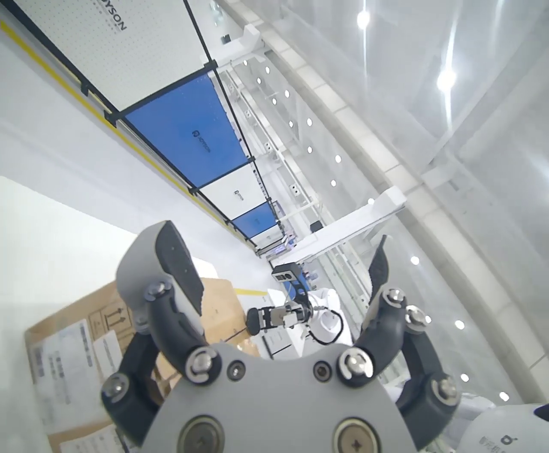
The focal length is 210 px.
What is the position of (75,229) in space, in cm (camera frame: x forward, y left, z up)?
(35.3, 37.4, -0.6)

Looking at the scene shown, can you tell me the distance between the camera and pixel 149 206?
192.4 cm

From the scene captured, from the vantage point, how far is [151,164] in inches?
92.09

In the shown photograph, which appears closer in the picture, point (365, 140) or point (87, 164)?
point (87, 164)

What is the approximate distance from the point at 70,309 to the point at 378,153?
584.4 centimetres

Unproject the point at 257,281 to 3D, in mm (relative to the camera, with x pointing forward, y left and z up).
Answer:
(4590, 506, -1243)

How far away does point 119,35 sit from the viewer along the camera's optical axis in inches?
56.11

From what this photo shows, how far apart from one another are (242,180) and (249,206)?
85.7 centimetres

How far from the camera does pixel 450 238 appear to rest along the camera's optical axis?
14.457 feet

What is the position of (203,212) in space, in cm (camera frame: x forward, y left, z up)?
(337.4, 127.0, 23.6)

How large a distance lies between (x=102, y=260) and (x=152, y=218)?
174.3 centimetres

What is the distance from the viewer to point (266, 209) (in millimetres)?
4671

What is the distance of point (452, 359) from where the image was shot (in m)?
4.81

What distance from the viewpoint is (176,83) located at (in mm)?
1888

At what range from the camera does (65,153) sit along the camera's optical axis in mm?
1219

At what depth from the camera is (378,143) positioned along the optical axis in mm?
5139

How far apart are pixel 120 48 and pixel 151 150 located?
108.8 centimetres

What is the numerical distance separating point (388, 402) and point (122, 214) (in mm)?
1919

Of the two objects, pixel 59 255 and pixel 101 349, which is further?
pixel 59 255

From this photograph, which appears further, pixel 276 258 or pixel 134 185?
pixel 276 258

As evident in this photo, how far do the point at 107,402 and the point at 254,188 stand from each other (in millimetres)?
3864

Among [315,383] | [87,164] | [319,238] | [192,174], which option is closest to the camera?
[315,383]

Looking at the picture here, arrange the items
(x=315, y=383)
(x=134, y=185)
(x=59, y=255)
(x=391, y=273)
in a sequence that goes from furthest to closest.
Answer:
(x=134, y=185) → (x=59, y=255) → (x=391, y=273) → (x=315, y=383)
